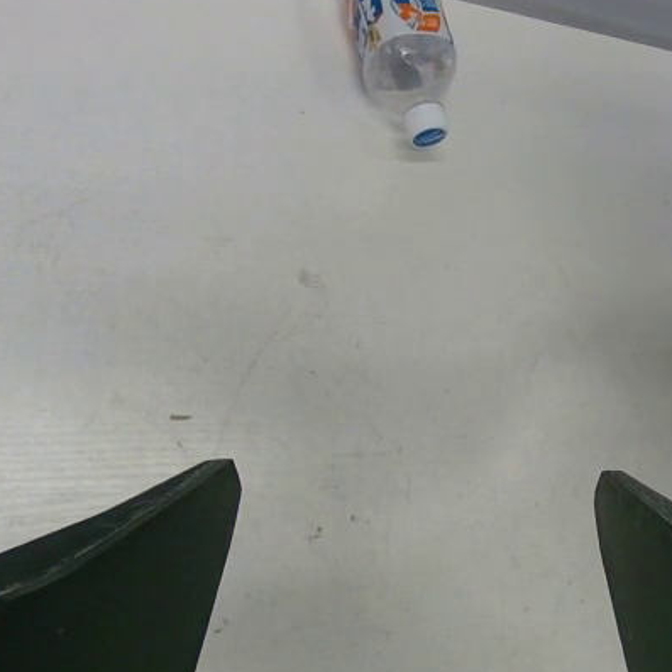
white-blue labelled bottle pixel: (402, 38)
